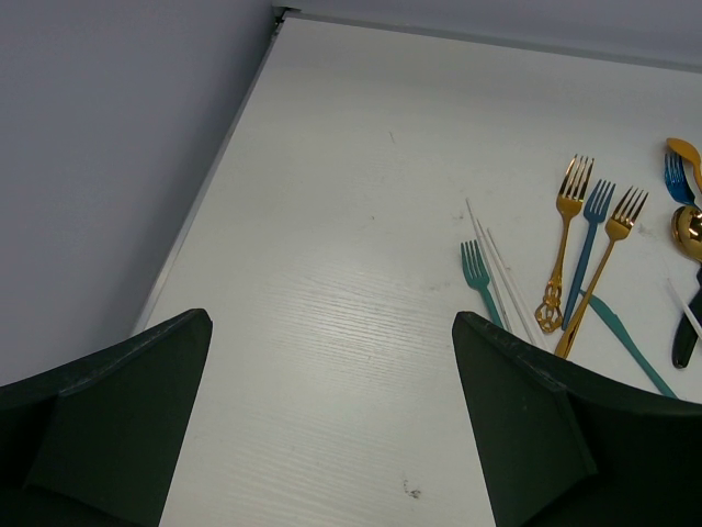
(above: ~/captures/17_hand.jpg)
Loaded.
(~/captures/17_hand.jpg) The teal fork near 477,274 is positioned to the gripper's right.
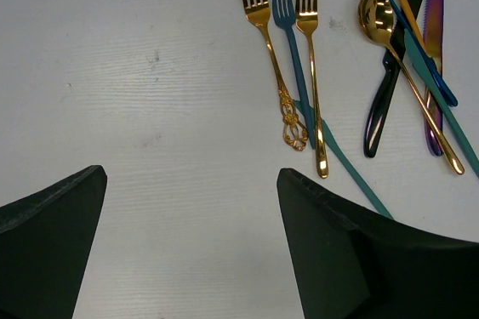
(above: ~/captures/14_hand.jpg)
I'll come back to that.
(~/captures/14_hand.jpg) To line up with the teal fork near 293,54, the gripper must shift right.
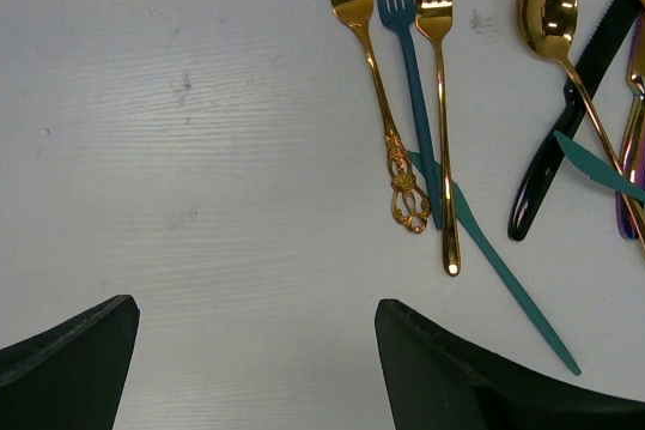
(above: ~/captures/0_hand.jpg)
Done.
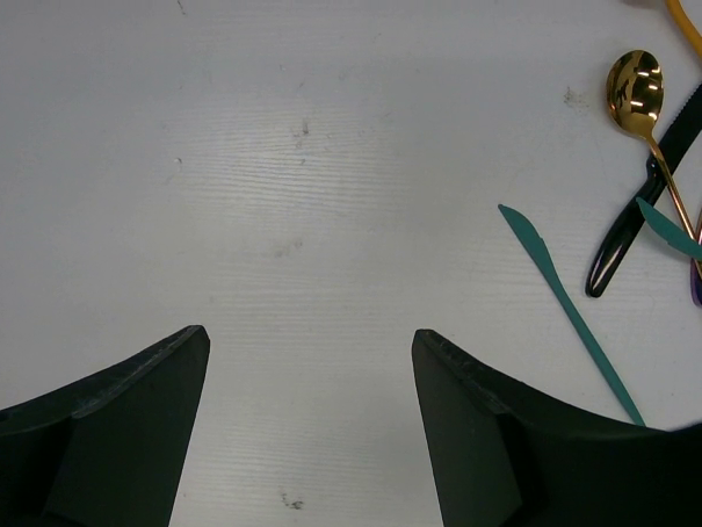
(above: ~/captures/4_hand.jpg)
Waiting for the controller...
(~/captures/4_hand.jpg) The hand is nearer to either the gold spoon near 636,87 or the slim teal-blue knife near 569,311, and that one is the slim teal-blue knife.
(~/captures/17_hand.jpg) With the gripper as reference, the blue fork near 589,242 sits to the right.
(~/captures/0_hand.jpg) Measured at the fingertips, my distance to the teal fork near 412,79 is 216 mm.
